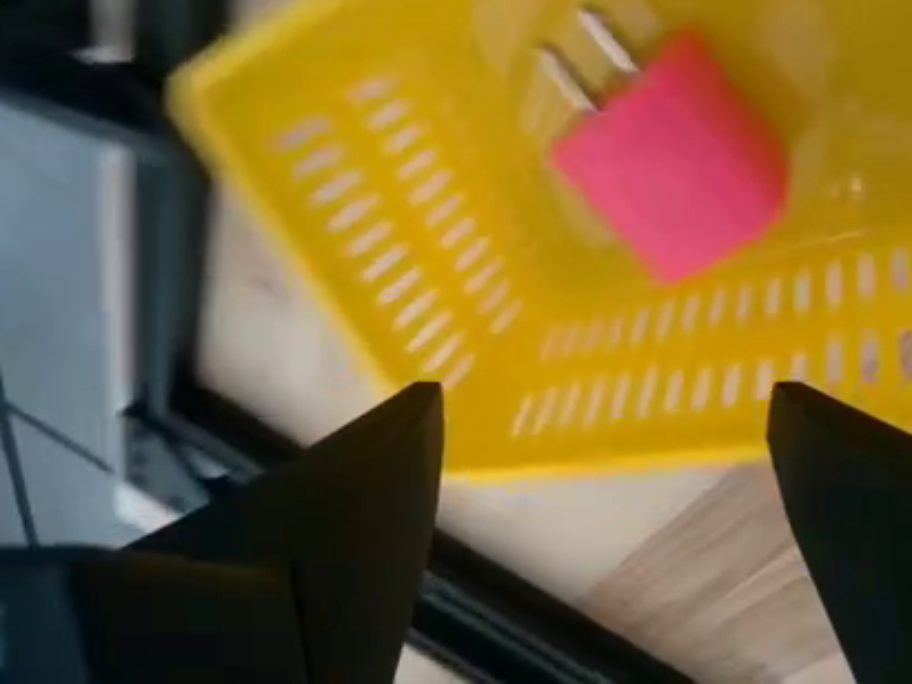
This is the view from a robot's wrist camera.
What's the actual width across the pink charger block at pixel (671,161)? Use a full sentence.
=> From the image, the width of the pink charger block at pixel (671,161) is estimated at 3.9 centimeters.
